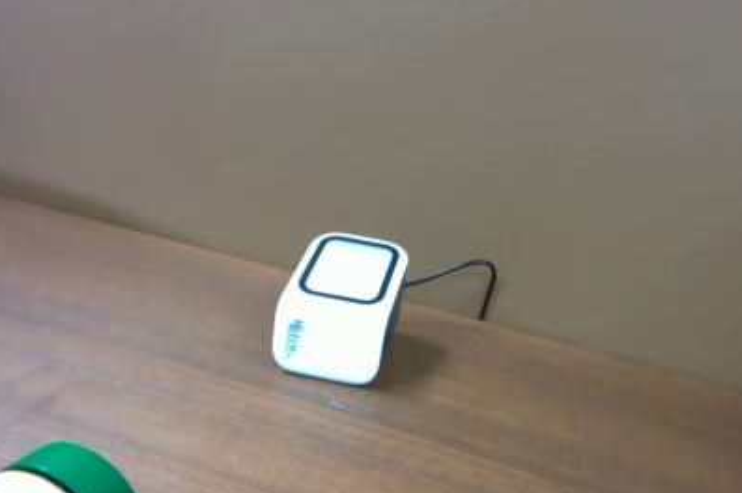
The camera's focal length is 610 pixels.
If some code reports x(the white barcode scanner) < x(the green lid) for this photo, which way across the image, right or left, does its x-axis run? left
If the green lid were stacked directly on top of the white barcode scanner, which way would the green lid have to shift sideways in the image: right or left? right
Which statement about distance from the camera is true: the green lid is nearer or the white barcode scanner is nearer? the green lid is nearer
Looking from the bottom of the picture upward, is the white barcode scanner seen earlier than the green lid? no
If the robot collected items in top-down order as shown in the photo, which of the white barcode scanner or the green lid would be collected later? the green lid
